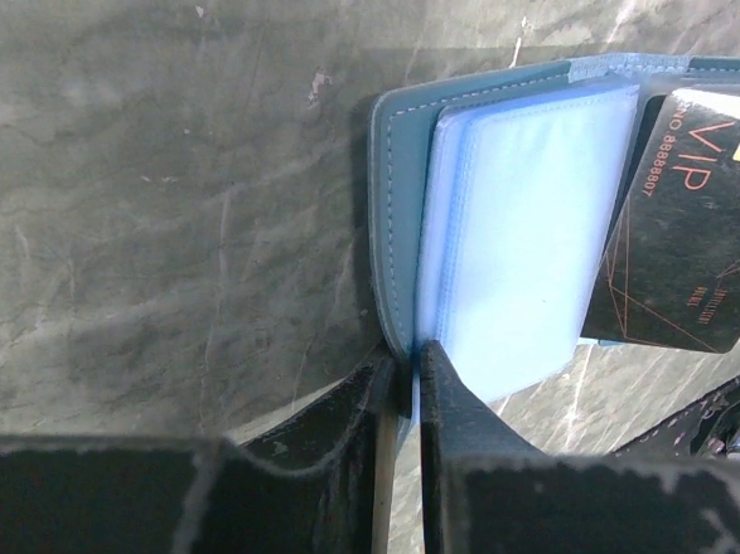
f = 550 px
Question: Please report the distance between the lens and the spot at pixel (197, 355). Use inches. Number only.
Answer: 4.8

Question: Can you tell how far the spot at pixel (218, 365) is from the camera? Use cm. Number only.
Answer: 12.5

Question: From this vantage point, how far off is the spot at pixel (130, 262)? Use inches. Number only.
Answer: 4.0

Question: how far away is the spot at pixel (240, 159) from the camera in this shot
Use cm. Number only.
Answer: 10.3

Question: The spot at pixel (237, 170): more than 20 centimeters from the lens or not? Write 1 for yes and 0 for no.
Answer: 0

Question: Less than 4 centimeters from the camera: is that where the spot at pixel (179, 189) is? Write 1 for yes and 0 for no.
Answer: 0

